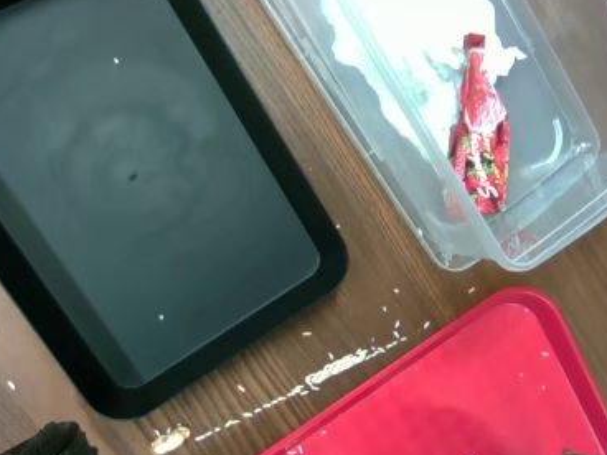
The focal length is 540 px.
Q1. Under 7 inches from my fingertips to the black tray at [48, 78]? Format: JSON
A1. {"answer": false}

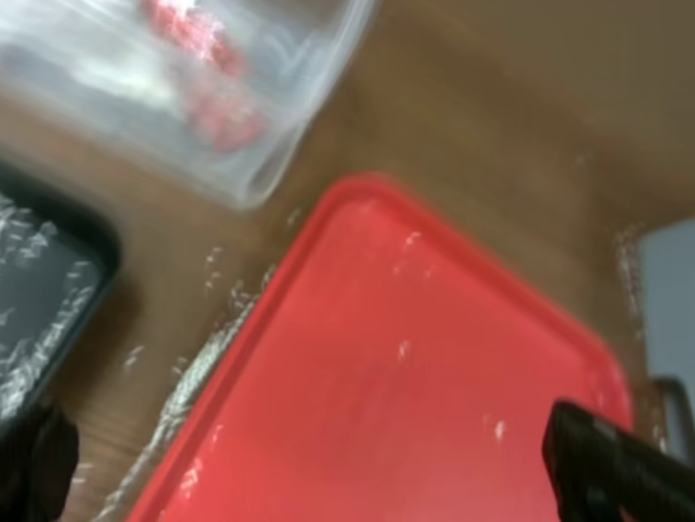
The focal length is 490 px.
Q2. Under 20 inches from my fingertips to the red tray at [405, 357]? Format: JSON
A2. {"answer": true}

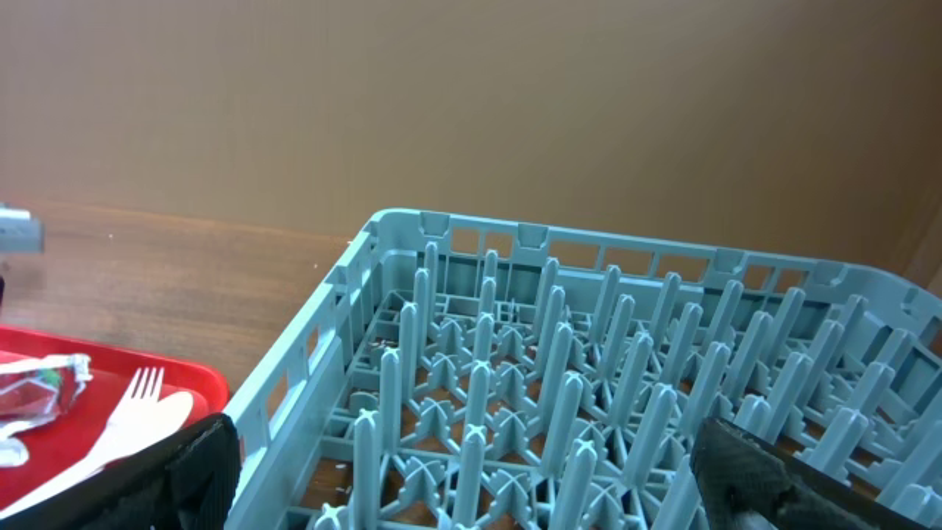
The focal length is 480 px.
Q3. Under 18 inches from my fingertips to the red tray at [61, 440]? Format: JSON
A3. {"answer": true}

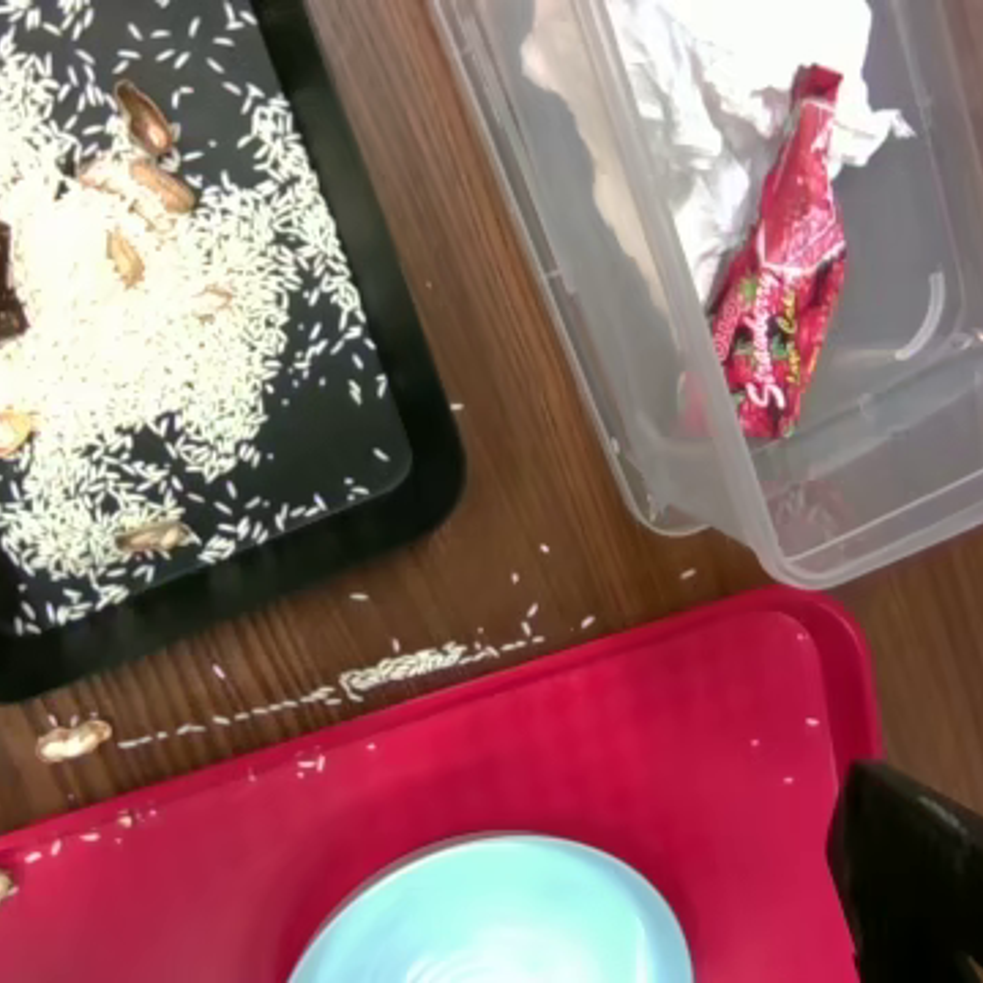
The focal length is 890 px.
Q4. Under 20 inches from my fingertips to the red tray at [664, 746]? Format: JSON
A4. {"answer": true}

